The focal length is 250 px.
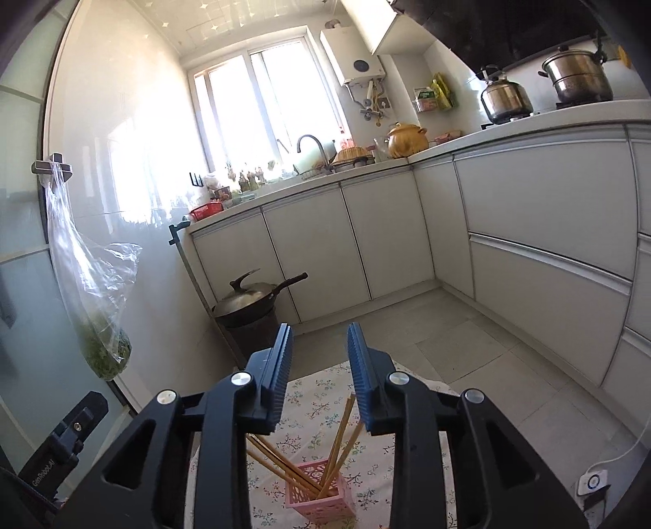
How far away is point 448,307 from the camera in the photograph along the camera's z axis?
1172 mm

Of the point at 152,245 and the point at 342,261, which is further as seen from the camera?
the point at 342,261

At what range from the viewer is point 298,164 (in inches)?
59.63

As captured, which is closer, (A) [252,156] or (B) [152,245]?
(B) [152,245]

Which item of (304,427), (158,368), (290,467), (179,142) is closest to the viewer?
(290,467)

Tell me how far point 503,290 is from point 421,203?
0.660m

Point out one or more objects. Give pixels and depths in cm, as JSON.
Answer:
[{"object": "chopsticks", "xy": [337, 440], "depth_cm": 27.0}]

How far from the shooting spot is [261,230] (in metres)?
1.205

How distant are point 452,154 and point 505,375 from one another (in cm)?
83.7

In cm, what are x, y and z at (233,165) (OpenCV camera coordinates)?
(-66.9, -79.0, 170.6)

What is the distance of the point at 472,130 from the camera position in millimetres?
1188

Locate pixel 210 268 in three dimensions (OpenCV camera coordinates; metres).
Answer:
(-0.575, -0.004, 1.219)

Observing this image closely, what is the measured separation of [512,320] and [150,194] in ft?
5.042

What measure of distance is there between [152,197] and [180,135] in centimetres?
75.3

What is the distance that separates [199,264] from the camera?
119.5cm

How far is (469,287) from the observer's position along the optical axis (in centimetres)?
102.0

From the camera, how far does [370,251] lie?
4.215ft

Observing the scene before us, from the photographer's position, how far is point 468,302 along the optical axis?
108.7 cm
